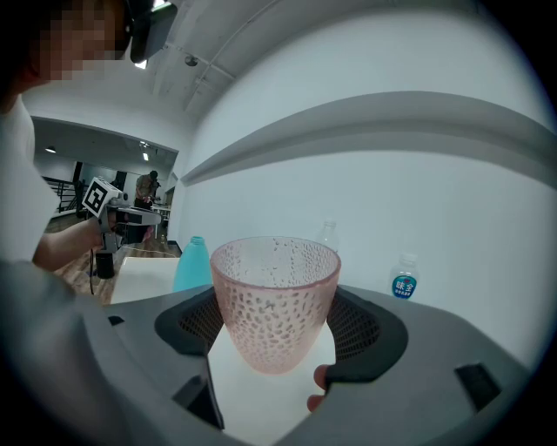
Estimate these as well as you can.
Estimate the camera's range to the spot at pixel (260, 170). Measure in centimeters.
91.3 centimeters

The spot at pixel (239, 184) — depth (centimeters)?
107.4 centimeters

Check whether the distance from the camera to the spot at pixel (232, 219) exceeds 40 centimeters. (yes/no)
yes

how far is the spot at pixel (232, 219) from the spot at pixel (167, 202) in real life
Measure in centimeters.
427.3 centimeters

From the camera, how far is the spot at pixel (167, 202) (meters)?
3.721 meters

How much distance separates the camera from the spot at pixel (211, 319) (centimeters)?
6.6 centimeters

